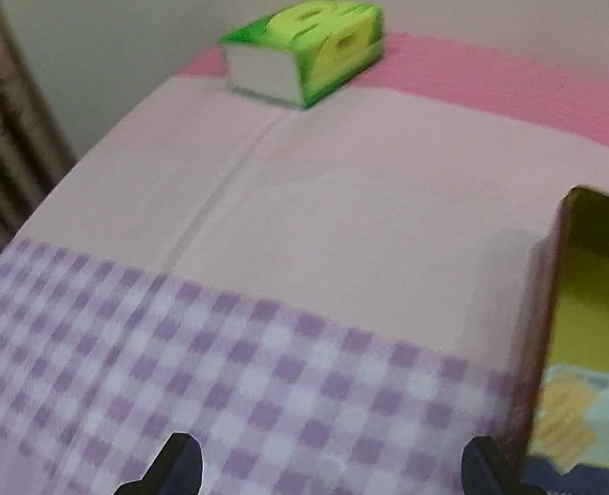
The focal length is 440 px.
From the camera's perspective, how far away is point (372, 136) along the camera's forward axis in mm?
339

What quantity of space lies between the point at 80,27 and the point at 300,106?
547 millimetres

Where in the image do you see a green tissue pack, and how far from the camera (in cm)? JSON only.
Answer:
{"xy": [302, 52], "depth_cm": 33.9}

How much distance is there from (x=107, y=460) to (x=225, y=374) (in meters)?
0.079

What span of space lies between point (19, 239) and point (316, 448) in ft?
0.996

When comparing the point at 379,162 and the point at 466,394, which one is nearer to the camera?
the point at 466,394

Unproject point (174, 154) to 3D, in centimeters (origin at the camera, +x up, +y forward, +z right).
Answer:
(8.1, 35.6, -11.0)

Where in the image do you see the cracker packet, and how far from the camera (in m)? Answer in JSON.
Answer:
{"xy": [577, 432], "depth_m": 0.156}

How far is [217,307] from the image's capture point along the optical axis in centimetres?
24.4

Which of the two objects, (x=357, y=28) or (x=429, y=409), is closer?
(x=429, y=409)

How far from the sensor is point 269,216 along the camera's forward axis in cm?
28.8

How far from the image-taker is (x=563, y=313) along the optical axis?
8.50 inches

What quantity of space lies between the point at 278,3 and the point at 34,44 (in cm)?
55.3

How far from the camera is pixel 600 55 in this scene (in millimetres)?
376

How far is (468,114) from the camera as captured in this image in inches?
13.90

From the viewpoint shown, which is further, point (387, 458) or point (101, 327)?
point (101, 327)

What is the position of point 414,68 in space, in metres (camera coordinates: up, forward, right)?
(0.187, 0.416, 0.108)

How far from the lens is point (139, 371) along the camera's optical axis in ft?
0.733

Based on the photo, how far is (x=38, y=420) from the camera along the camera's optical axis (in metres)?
0.211
